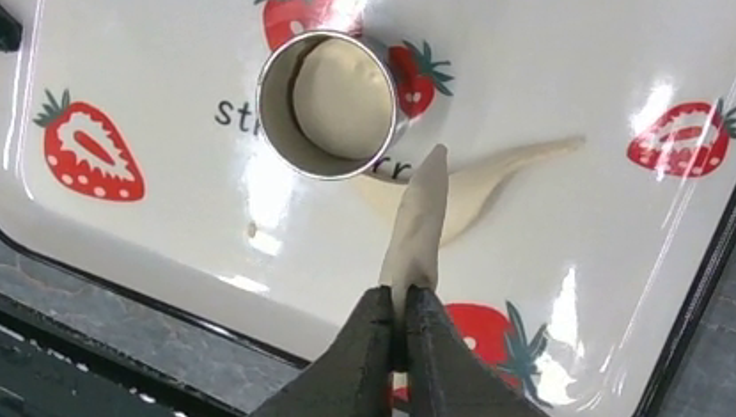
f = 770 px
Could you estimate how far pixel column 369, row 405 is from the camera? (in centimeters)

about 9cm

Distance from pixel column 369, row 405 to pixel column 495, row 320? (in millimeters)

about 265mm

